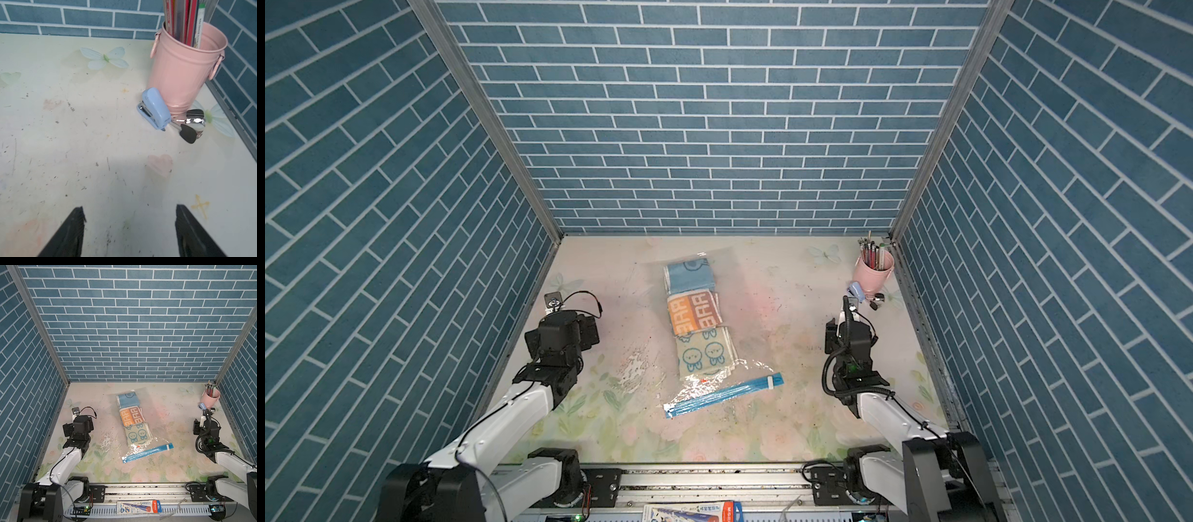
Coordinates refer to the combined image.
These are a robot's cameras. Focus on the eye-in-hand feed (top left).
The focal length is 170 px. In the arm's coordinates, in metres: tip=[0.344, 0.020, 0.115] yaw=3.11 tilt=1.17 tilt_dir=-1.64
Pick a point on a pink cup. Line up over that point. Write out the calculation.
Pink cup: at (185, 68)
Going straight down, the gripper lands at: (116, 239)
Offset right in the picture ≈ 0.085 m
Offset up in the picture ≈ 0.181 m
Picture right, in the arm's axes = (cos(yaw), sin(yaw)) = (cos(3.11), sin(3.11)) = (-1.000, 0.032)
Picture up, in the arm's axes = (-sin(yaw), cos(yaw)) = (-0.032, -1.000)
Move = offset right · picture right + offset up · picture up = 0.085 · (-1.000, 0.032) + 0.181 · (-0.032, -1.000) = (-0.091, -0.178) m
Goal = tip + move = (0.344, 0.020) + (-0.091, -0.178) = (0.253, -0.158) m
Distance to move = √((-0.091)² + (-0.178)²) = 0.200 m
Lined up before the move (within 0.02 m)? 0.200 ≥ 0.02, so no
